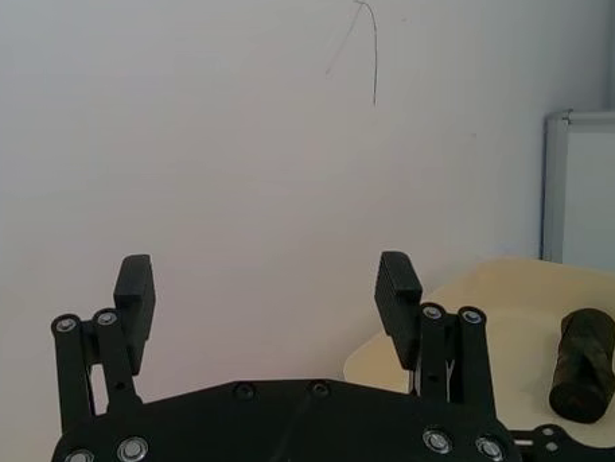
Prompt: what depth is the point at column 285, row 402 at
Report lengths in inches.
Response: 4.3 inches.

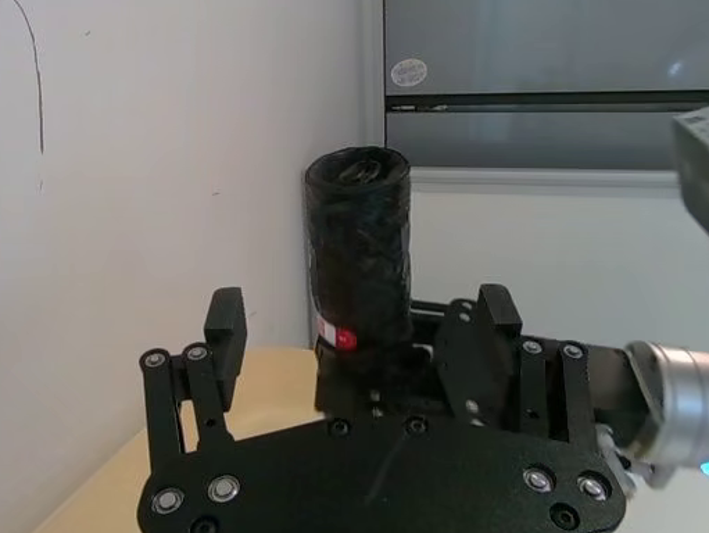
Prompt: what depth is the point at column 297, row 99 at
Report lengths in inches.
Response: 29.3 inches.

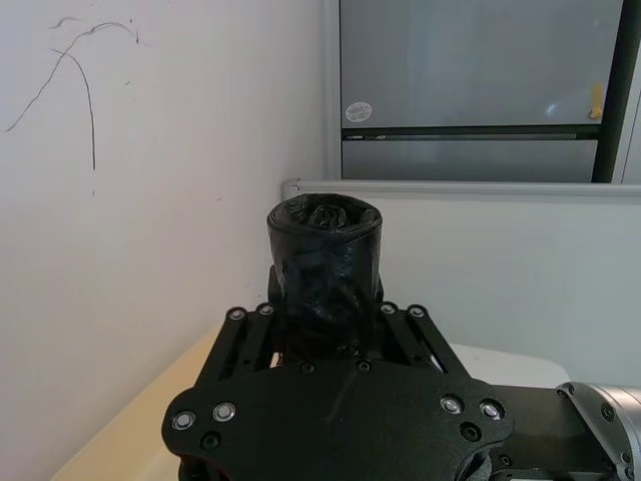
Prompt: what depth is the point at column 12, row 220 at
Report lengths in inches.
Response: 12.9 inches.

